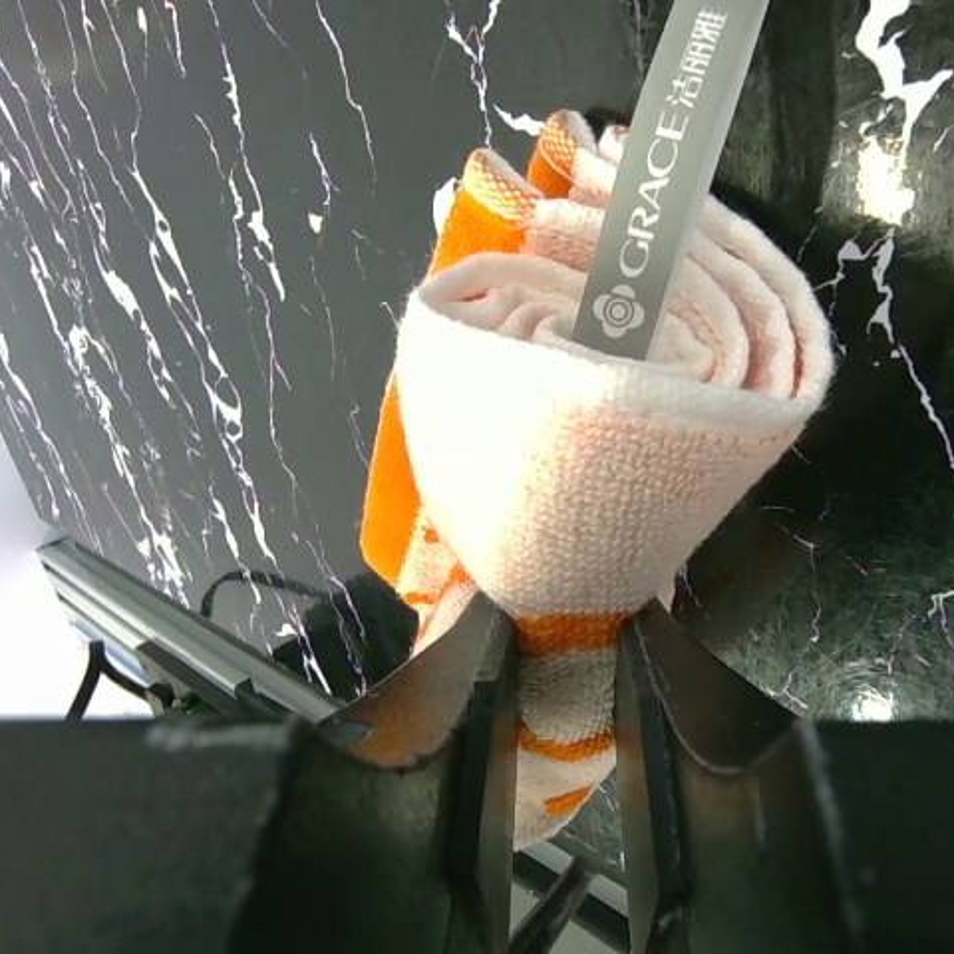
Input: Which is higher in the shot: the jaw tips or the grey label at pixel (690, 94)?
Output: The grey label at pixel (690, 94) is higher in the shot.
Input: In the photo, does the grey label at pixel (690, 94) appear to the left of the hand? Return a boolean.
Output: False
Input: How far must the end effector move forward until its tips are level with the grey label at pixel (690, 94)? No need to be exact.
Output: About 4 cm along the axis.
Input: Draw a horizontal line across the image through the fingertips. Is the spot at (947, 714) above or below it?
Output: In the image, the spot at (947, 714) is below the fingertips.
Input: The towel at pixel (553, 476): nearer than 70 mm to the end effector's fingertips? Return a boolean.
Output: True
